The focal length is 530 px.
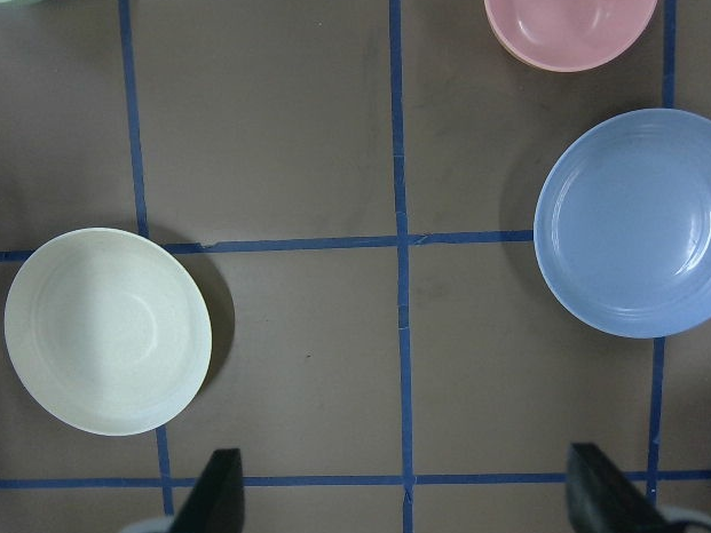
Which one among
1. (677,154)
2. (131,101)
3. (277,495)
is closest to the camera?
(677,154)

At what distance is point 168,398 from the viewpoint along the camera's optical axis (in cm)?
51.7

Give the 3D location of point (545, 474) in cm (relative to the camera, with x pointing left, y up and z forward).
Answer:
(-18.6, -20.4, 51.9)

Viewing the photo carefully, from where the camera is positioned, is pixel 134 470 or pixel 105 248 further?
pixel 134 470

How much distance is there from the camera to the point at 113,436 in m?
0.541

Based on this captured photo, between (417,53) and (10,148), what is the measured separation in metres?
0.391

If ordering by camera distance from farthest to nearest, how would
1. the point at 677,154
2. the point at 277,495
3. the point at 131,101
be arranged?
1. the point at 277,495
2. the point at 131,101
3. the point at 677,154

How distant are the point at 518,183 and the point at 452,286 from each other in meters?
0.111

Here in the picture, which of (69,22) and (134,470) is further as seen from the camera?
(134,470)

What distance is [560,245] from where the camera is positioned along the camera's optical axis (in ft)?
1.571

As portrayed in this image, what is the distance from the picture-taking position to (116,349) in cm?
52.1

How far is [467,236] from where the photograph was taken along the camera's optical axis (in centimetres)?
49.2

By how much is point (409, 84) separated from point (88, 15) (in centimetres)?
29.8

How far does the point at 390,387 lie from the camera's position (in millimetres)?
516

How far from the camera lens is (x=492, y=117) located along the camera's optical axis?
1.561ft

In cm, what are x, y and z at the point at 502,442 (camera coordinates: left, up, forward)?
(-14.3, -17.1, 51.7)

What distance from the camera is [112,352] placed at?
522 millimetres

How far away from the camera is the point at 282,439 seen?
53.1cm

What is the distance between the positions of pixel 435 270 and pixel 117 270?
301 mm

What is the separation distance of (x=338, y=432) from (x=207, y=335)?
0.522ft

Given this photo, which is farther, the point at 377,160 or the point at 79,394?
the point at 79,394

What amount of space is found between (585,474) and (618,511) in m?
0.018

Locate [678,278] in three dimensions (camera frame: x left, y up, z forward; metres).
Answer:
(-0.293, -0.011, 0.479)
